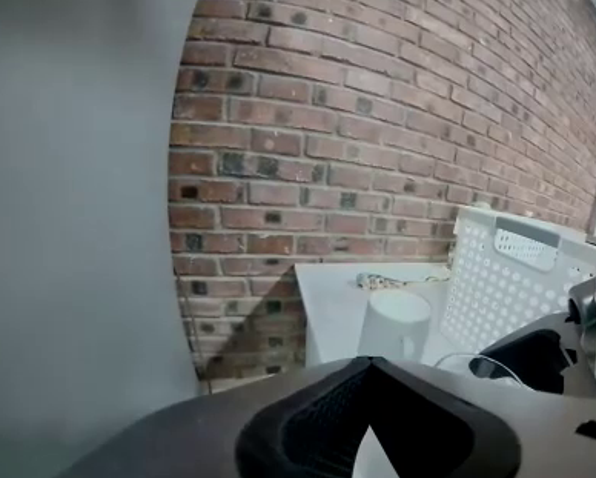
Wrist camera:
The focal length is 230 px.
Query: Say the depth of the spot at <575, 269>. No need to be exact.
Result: 11 centimeters
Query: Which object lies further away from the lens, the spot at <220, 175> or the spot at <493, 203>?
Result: the spot at <493, 203>
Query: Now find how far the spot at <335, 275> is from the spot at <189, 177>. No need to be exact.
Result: 39 centimeters
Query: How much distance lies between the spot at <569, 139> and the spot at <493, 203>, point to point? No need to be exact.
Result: 66 centimeters
